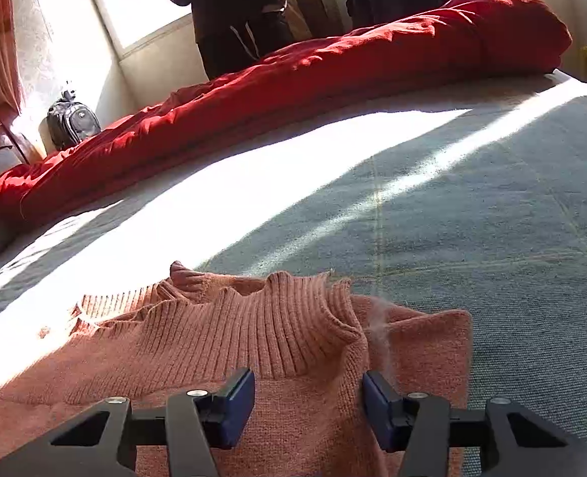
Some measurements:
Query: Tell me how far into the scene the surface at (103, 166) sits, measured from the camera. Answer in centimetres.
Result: Close to 89.5 centimetres.
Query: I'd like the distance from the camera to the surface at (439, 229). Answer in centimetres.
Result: Its depth is about 26.8 centimetres.
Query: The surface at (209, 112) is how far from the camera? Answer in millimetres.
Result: Roughly 777 millimetres from the viewpoint.
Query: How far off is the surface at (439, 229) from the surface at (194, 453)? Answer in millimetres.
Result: 247 millimetres or so.
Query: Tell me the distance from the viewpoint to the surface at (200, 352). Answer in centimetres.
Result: 19.1 centimetres, roughly.
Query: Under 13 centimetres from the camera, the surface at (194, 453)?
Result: Yes.
